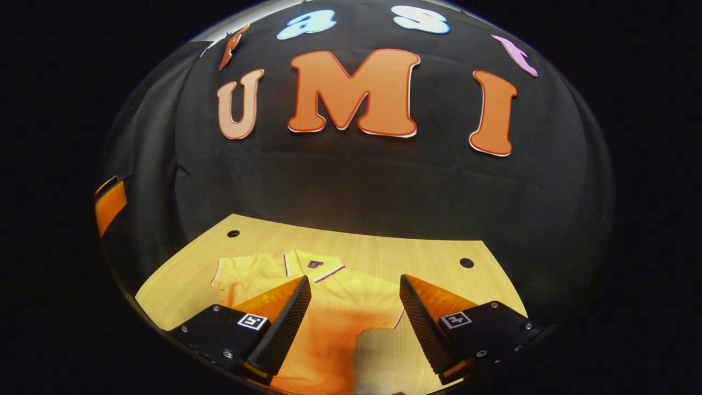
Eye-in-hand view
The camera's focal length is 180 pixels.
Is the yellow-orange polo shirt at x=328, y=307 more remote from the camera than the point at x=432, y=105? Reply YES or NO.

NO

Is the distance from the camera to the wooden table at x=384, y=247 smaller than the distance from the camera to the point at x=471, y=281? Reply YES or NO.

NO

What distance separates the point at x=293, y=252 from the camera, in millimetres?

464 mm

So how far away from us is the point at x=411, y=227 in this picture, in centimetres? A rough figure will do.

56 cm

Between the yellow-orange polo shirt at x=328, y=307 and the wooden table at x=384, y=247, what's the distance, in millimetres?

288 mm

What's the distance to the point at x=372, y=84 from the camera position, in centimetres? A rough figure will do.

34 cm

